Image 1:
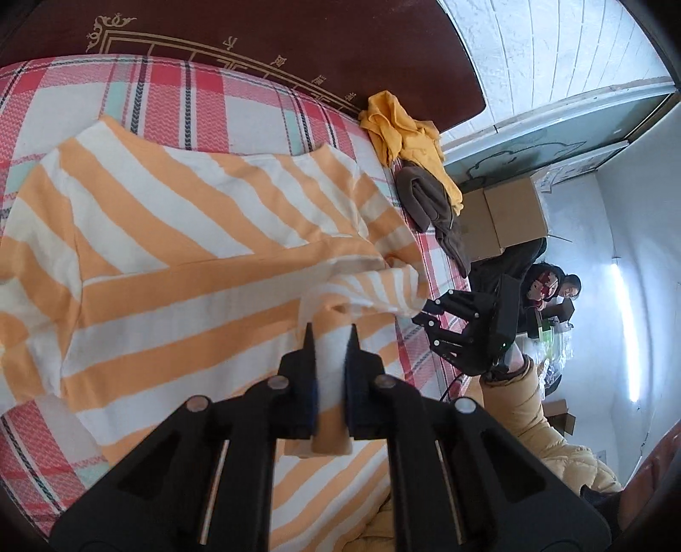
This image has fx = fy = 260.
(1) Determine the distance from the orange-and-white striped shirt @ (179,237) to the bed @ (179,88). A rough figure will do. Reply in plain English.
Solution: The segment joining the orange-and-white striped shirt @ (179,237) and the bed @ (179,88) has a length of 15 centimeters.
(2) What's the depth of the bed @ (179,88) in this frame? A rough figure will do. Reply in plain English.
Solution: The range from the camera to the bed @ (179,88) is 17 centimeters.
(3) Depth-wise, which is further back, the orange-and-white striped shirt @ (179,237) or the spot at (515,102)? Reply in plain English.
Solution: Comparing how far the orange-and-white striped shirt @ (179,237) and the spot at (515,102) are from the camera, the farther is the spot at (515,102).
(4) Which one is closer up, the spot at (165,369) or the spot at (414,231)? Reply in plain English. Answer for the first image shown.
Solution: Of the spot at (165,369) and the spot at (414,231), the one in front from the camera's view is the spot at (165,369).
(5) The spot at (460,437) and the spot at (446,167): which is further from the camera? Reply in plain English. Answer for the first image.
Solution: Measured from the camera, the farther of the spot at (460,437) and the spot at (446,167) is the spot at (446,167).
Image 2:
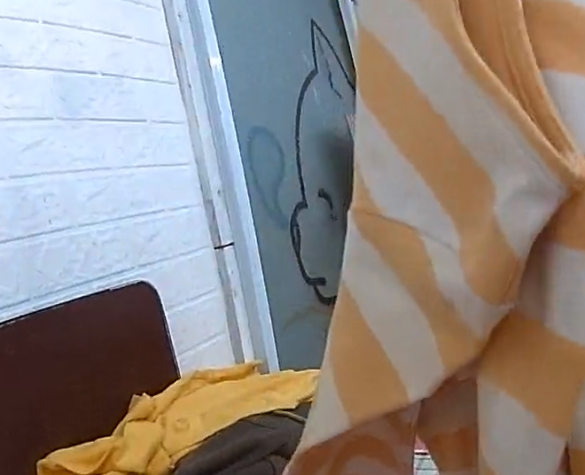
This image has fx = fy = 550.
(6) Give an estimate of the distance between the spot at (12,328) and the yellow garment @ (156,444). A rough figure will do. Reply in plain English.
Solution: A string stretched from the spot at (12,328) to the yellow garment @ (156,444) would measure 22 centimeters.
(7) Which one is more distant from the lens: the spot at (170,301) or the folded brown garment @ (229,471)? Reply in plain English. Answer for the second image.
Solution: Of the two, the spot at (170,301) and the folded brown garment @ (229,471), the farther is the spot at (170,301).
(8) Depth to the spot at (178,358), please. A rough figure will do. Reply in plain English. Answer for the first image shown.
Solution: The z-distance from the camera to the spot at (178,358) is 14 centimeters.
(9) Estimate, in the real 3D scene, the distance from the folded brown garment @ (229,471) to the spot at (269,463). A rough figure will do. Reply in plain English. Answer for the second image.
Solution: The distance separating the folded brown garment @ (229,471) and the spot at (269,463) is roughly 5 centimeters.
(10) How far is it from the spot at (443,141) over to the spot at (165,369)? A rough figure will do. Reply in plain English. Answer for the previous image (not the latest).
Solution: The real-world distance between the spot at (443,141) and the spot at (165,369) is approximately 88 centimeters.
